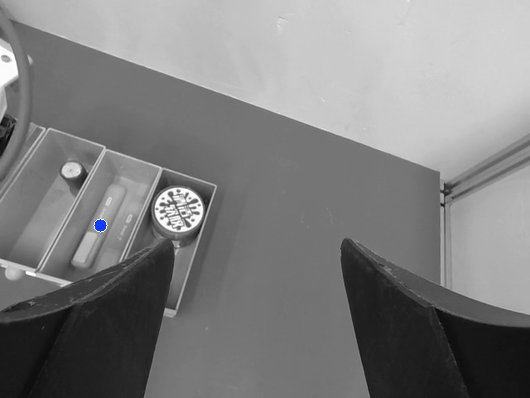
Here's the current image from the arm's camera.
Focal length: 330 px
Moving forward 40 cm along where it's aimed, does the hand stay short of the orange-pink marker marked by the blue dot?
No.
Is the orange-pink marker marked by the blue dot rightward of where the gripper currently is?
No.
